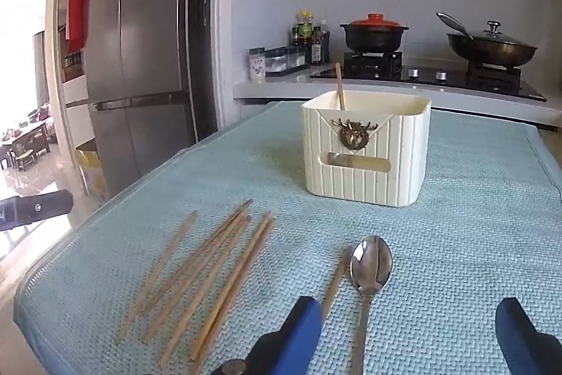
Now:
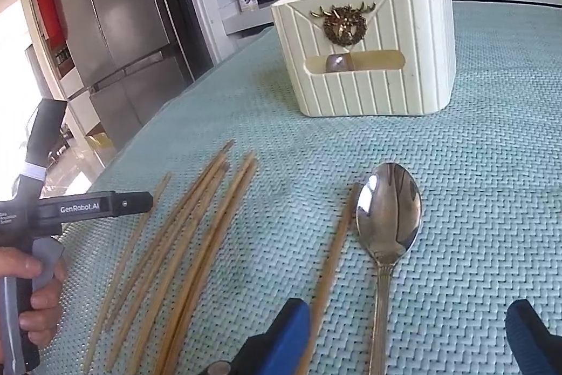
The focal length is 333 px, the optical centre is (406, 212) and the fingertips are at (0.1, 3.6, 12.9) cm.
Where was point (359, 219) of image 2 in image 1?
[352, 267]
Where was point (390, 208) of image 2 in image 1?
[373, 262]
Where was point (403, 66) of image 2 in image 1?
[389, 171]
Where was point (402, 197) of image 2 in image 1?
[381, 256]
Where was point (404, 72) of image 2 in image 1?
[389, 175]
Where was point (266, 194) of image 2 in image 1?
[284, 244]
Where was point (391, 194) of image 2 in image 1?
[374, 254]
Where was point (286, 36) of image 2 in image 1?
[310, 132]
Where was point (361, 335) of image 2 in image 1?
[350, 332]
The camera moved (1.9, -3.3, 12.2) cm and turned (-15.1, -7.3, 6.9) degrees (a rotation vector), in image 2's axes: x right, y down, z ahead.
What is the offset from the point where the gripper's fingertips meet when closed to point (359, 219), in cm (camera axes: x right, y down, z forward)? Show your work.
Same point in image 1: (352, 267)
Lens distortion: small
With the camera's turn undone = (352, 267) rotated by (15.1, 7.3, -6.9) degrees = (397, 182)
Parallax in x = 397 - 359 = 38 px
Pixels from centre = 397 - 406 = -9 px
Depth = (focal length × move right - pixels from centre × move ahead) / parallax = (333 × 1.9 - (-9) × 12.2) / 38 = (632.7 - (-109.8)) / 38 = 742.5 / 38 = 19.5 cm
Right of the camera = (x - centre x) × depth / focal length = (359 - 406) × 19.5 / 333 = -2.8 cm
Down from the camera = (y - centre y) × depth / focal length = (219 - 212) × 19.5 / 333 = 0.4 cm
Offset = (right, down, depth) - fingertips = (-2.8, 0.4, 19.5) - (0.1, 3.6, 12.9) = (-2.9, -3.2, 6.6) cm
Between the fingers? no
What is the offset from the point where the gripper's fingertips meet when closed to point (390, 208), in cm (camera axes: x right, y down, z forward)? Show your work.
Same point in image 1: (373, 262)
Lens distortion: small
With the camera's turn undone = (373, 262) rotated by (15.1, 7.3, -6.9) degrees = (417, 175)
Parallax in y = 175 - 208 = -33 px
Pixels from centre = 175 - 212 = -37 px
Depth = (focal length × move down - pixels from centre × move ahead) / parallax = (333 × (-3.3) - (-37) × 12.2) / (-33) = (-1098.9 - (-451.4)) / (-33) = -647.5 / (-33) = 19.6 cm
Right of the camera = (x - centre x) × depth / focal length = (390 - 406) × 19.6 / 333 = -0.9 cm
Down from the camera = (y - centre y) × depth / focal length = (208 - 212) × 19.6 / 333 = -0.2 cm
Offset = (right, down, depth) - fingertips = (-0.9, -0.2, 19.6) - (0.1, 3.6, 12.9) = (-1.0, -3.8, 6.7) cm
Between the fingers? no
